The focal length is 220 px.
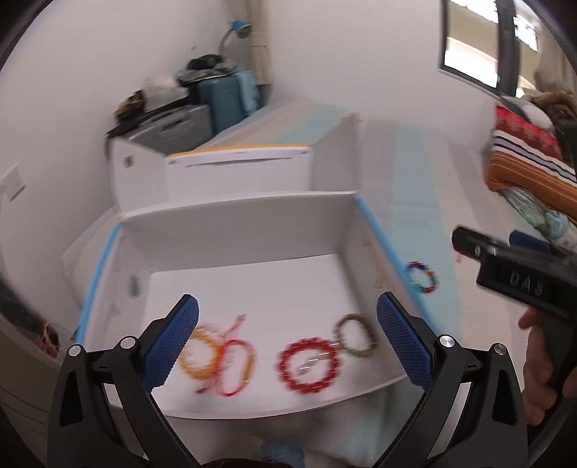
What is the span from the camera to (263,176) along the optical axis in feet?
1.592

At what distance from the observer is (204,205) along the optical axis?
26.2 centimetres

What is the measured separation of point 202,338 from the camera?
253mm

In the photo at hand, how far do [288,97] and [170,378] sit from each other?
4.635ft

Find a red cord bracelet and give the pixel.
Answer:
[236, 361]

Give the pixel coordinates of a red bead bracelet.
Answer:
(309, 365)

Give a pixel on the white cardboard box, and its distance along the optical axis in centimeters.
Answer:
[237, 216], 28.3 centimeters

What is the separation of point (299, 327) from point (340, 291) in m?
0.085

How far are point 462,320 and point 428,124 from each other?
113.4 cm

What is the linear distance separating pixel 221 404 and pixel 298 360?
110 mm

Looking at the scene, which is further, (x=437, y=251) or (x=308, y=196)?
(x=437, y=251)

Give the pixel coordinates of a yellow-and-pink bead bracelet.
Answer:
[197, 351]

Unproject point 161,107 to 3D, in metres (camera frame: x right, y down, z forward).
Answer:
(-0.509, -0.525, 0.679)

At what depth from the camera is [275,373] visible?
22.7 cm

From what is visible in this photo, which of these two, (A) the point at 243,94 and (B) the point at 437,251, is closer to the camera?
(B) the point at 437,251

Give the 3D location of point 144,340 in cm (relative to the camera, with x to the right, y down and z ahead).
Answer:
(-5.5, 4.1, 6.7)

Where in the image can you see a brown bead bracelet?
(357, 335)

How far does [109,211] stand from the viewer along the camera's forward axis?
48.0cm

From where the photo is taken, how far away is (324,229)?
12.72 inches

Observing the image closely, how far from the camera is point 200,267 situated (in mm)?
334

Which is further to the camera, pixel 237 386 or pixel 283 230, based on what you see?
pixel 283 230

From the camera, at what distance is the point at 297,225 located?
0.310m
